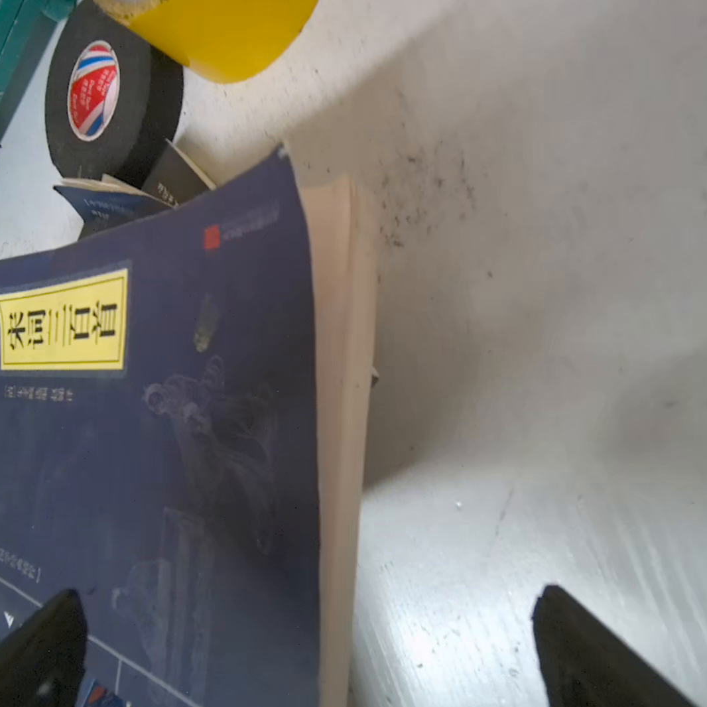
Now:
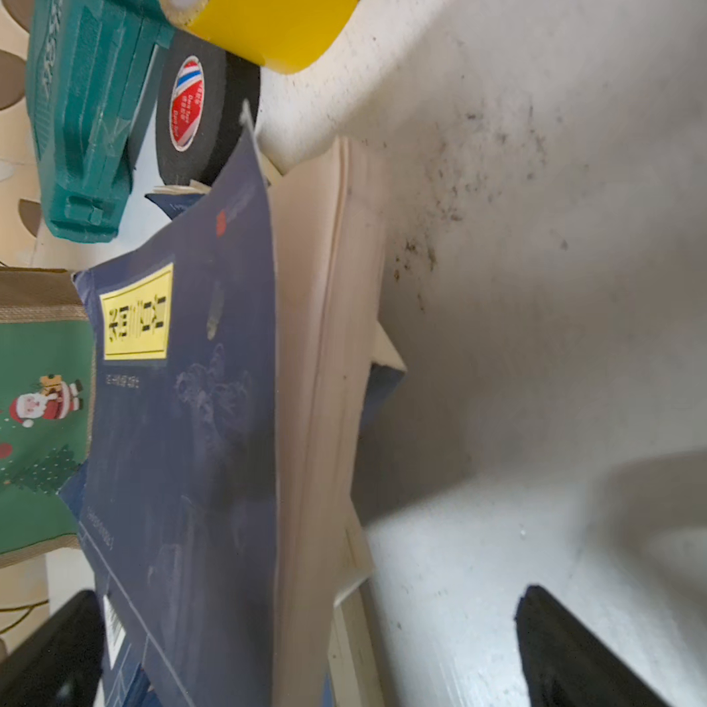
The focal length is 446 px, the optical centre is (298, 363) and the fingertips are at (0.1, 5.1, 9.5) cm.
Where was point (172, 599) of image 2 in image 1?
[157, 615]
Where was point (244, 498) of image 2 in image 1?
[266, 502]
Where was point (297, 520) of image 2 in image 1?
[330, 512]
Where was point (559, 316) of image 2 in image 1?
[485, 330]
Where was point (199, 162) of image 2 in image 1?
[113, 157]
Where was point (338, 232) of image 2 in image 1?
[351, 260]
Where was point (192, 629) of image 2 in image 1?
[194, 639]
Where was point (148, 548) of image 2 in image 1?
[111, 570]
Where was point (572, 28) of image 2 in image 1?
[495, 106]
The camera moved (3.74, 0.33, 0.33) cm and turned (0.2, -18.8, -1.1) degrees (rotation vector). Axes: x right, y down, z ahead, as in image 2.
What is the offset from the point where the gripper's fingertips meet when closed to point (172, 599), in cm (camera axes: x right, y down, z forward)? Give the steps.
Match in image 1: (157, 615)
Lens distortion: small
With the camera's turn undone = (157, 615) rotated by (-0.2, 18.8, 1.1) degrees = (303, 604)
Parallax in x = 303 − 172 = 131 px
Pixels from centre = 303 − 298 = 5 px
Depth = (focal length × move right − pixels from centre × move ahead) / parallax = (446 × 3.74 − 5 × 0.33) / 131 = (1668.04 − 1.65) / 131 = 1666.39 / 131 = 12.7 cm
Right of the camera ≈ -3.6 cm
Down from the camera ≈ 6.3 cm
Offset = (right, down, depth) − fingertips = (-3.6, 6.3, 12.7) − (0.1, 5.1, 9.5) = (-3.7, 1.2, 3.2) cm
If I closed now, would that point be between the fingertips? no
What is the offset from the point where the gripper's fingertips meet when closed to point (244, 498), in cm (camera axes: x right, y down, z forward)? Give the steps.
Match in image 1: (266, 502)
Lens distortion: small
With the camera's turn undone = (266, 502) rotated by (-0.2, 18.8, 1.1) degrees = (412, 509)
Parallax in x = 412 − 244 = 168 px
Pixels from centre = 412 − 298 = 114 px
Depth = (focal length × move right − pixels from centre × move ahead) / parallax = (446 × 3.74 − 114 × 0.33) / 168 = (1668.04 − 37.62) / 168 = 1630.42 / 168 = 9.7 cm
Right of the camera ≈ -1.2 cm
Down from the camera ≈ 2.7 cm
Offset = (right, down, depth) − fingertips = (-1.2, 2.7, 9.7) − (0.1, 5.1, 9.5) = (-1.3, -2.4, 0.2) cm
If I closed now, would that point be between the fingertips? no
